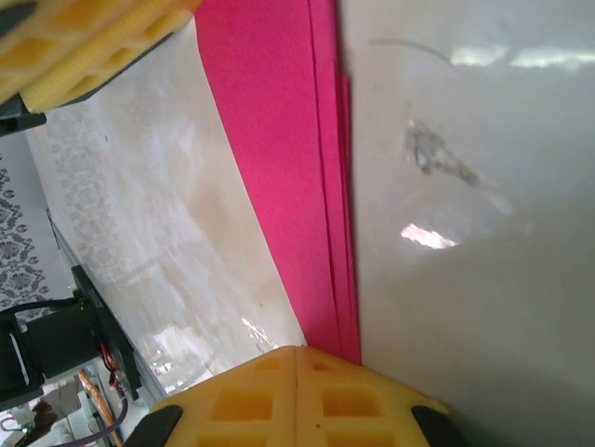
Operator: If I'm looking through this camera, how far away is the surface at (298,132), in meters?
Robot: The depth is 0.070 m.
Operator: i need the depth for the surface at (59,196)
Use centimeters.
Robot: Close to 38.8 cm.
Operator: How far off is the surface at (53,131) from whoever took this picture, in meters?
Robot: Around 0.304 m.
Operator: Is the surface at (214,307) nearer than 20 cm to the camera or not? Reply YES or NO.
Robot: YES
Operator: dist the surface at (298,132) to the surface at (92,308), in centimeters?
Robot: Around 38.1 cm, point to point.
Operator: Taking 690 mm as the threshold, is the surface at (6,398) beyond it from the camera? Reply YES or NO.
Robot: NO
